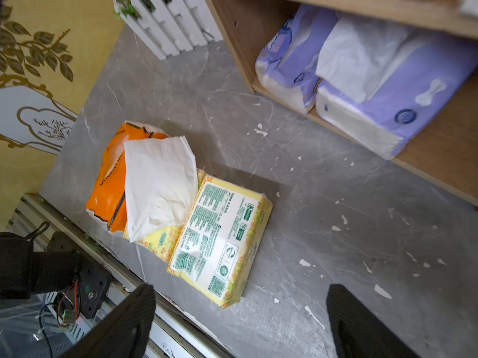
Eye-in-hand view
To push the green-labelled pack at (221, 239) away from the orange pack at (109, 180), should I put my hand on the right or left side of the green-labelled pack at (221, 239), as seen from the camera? Left
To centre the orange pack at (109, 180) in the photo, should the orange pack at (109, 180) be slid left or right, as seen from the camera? Right
